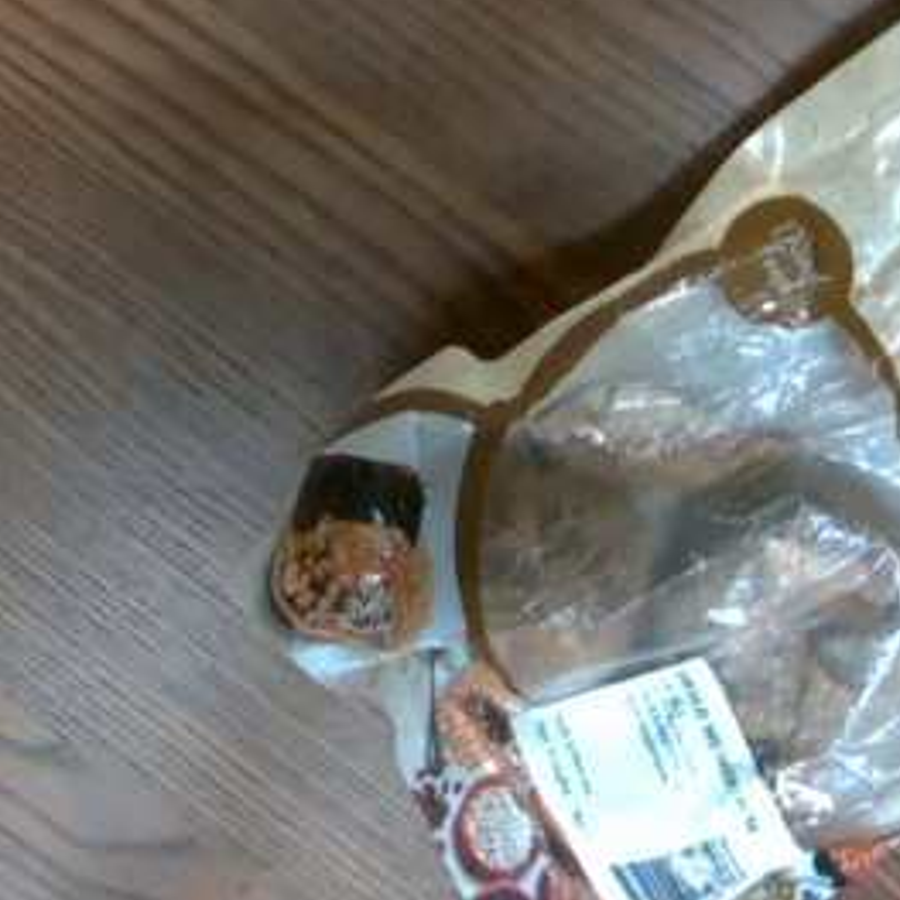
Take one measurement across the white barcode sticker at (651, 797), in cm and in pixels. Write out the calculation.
Actual span: about 3.8 cm
Opposite edges: (569, 838), (747, 751)
Span in pixels = sqrt((747 - 569)^2 + (838 - 751)^2) = 198 px
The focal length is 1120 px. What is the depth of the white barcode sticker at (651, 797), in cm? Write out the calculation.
Depth = focal length * actual span / span in pixels = 1120 * 3.8 / 198 = 21.5 cm
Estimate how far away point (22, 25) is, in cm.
23.2
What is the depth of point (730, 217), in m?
0.199
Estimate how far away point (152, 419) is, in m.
0.245
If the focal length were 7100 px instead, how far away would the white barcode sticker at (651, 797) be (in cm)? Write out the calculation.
Depth = focal length * actual span / span in pixels = 7100 * 3.8 / 198 = 136.3 cm
